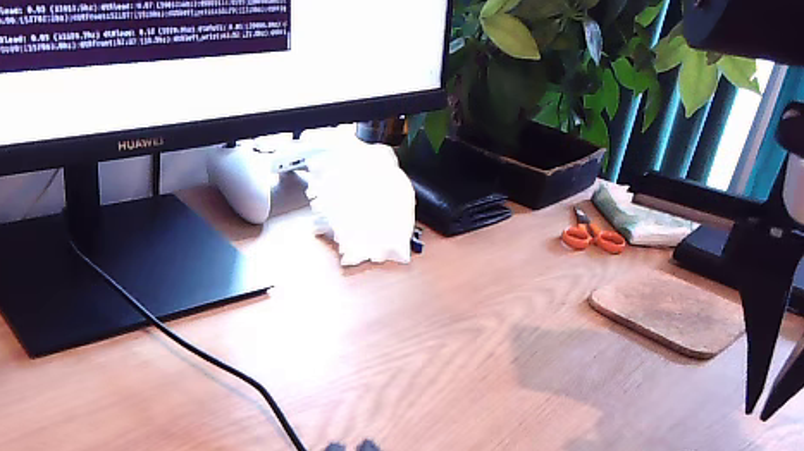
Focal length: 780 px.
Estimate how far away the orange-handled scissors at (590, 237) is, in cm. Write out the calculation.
Physical span ≈ 4.7 cm
Endpoints: (572, 226), (615, 254)
Span in the image = sqrt((615 - 572)^2 + (254 - 226)^2) = 51 px
Distance = focal length * physical span / span in the image = 780 * 4.7 / 51 = 71.9 cm
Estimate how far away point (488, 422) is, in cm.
48.2
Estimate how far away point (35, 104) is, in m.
0.458
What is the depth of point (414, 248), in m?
0.671
